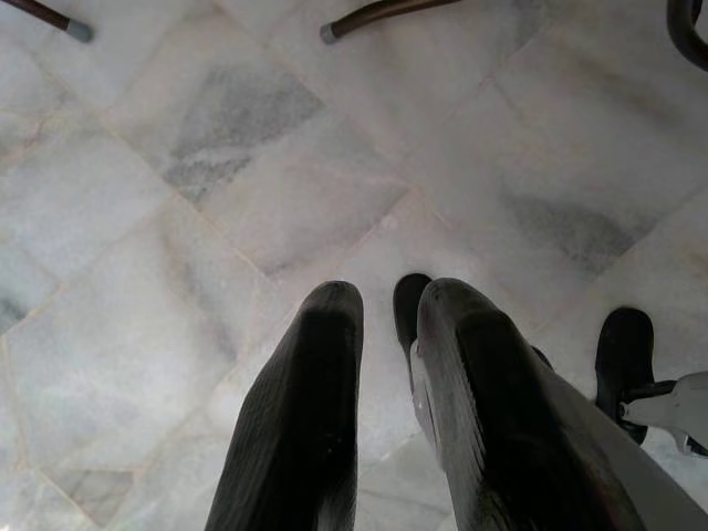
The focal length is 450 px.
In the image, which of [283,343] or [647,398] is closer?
[283,343]

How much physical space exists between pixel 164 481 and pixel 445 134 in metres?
0.678

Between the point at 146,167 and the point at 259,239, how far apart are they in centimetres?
21.0

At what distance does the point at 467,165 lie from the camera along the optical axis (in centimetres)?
66.5

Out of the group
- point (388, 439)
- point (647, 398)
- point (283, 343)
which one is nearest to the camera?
point (283, 343)

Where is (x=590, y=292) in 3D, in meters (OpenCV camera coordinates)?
(0.337, 0.041, 0.650)

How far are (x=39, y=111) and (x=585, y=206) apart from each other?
84.9 centimetres

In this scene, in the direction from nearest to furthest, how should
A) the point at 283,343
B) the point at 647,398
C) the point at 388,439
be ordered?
the point at 283,343 < the point at 647,398 < the point at 388,439

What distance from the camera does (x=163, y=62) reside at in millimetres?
692

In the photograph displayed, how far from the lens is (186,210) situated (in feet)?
2.249

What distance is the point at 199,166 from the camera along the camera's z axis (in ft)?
2.248

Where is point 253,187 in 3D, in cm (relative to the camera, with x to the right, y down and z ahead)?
(-15.8, -11.7, 68.0)

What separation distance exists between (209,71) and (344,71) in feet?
0.683

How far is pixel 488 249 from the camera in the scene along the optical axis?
66.0 centimetres

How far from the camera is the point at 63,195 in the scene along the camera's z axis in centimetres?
69.7

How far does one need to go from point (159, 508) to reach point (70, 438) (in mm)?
177

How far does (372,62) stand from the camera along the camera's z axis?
67.5 cm

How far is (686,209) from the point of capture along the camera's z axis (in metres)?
0.646

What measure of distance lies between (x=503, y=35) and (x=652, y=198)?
0.324 m

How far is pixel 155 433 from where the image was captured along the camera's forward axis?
687 millimetres

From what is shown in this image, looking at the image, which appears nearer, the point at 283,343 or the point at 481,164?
the point at 283,343

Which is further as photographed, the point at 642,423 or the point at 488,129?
the point at 488,129

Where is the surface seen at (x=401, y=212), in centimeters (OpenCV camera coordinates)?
(6.4, -7.7, 66.8)
